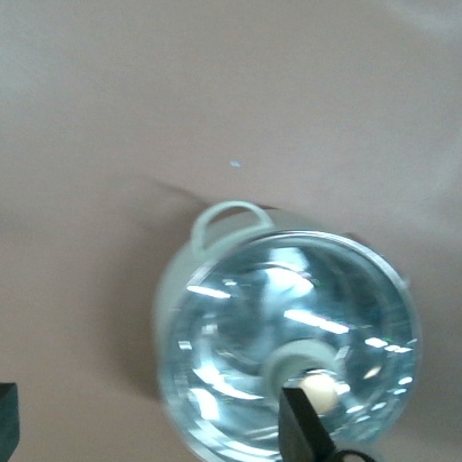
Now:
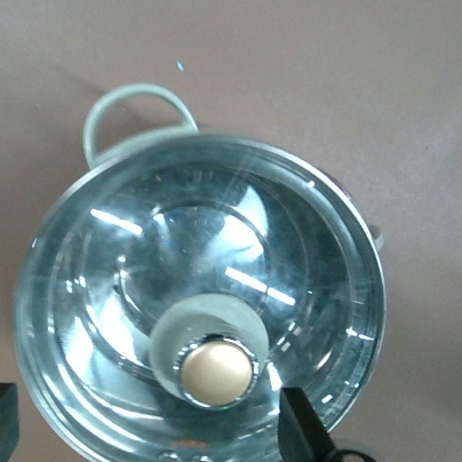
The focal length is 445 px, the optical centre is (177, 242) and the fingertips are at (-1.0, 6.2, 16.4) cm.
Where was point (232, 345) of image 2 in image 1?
[320, 374]
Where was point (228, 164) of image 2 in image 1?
[295, 246]
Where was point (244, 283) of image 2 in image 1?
[314, 326]
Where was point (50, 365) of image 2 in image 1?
[192, 412]
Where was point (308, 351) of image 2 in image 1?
[359, 367]
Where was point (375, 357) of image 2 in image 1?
[416, 369]
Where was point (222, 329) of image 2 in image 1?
[311, 364]
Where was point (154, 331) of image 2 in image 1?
[263, 371]
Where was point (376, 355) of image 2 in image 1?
[417, 367]
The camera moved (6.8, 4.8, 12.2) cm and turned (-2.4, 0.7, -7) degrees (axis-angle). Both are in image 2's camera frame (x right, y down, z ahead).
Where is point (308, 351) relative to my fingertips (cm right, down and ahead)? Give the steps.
In image 1: (359, 367)
Lens distortion: small, but the shift is too small to rely on once the turn is undone
Depth by eye ≈ 33.5 cm
Right of the camera = (x − centre x) × depth / focal length = (308 − 177) × 33.5 / 445 = 9.9 cm
Down from the camera = (y − centre y) × depth / focal length = (351 − 242) × 33.5 / 445 = 8.2 cm
From the fingertips = (right, down, depth) − fingertips = (9.9, 8.2, 33.5) − (-1.0, 6.2, 16.4) = (10.9, 2.0, 17.1) cm
If I closed now, would that point be between the fingertips? no
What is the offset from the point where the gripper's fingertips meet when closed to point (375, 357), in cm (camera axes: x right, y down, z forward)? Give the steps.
In image 1: (416, 369)
Lens distortion: small, but the shift is too small to rely on once the turn is undone
Depth by eye ≈ 29.5 cm
Right of the camera ≈ 13.3 cm
Down from the camera ≈ 7.7 cm
From the fingertips = (right, down, depth) − fingertips = (13.3, 7.7, 29.5) − (-1.0, 6.2, 16.4) = (14.3, 1.5, 13.1) cm
If I closed now, would that point be between the fingertips? no
